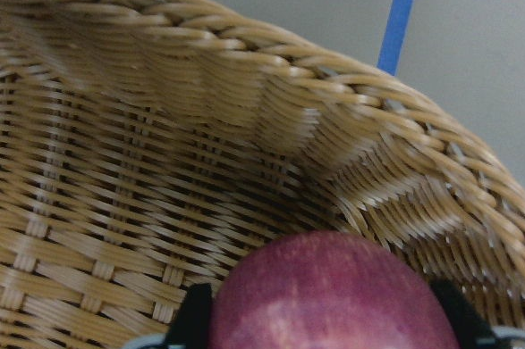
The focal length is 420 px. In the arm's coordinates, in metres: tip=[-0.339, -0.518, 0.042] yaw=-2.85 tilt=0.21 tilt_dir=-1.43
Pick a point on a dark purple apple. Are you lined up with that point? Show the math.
Dark purple apple: pixel (320, 294)
Going straight down, the gripper lands at: (318, 296)
Gap right in the picture ~ -0.004 m
Gap up in the picture ~ 0.013 m
Picture right, in the arm's axes = (cos(yaw), sin(yaw)) = (cos(-2.85), sin(-2.85)) = (-0.958, -0.287)
Picture up, in the arm's axes = (-sin(yaw), cos(yaw)) = (0.287, -0.958)
Move = gap right * picture right + gap up * picture up = -0.004 * (-0.958, -0.287) + 0.013 * (0.287, -0.958) = (0.008, -0.011) m
Target = tip + move = (-0.339, -0.518) + (0.008, -0.011) = (-0.331, -0.529) m
Length of the move = sqrt(0.008**2 + (-0.011)**2) = 0.014 m
Lined up (within 0.02 m)? 0.014 < 0.02, so yes
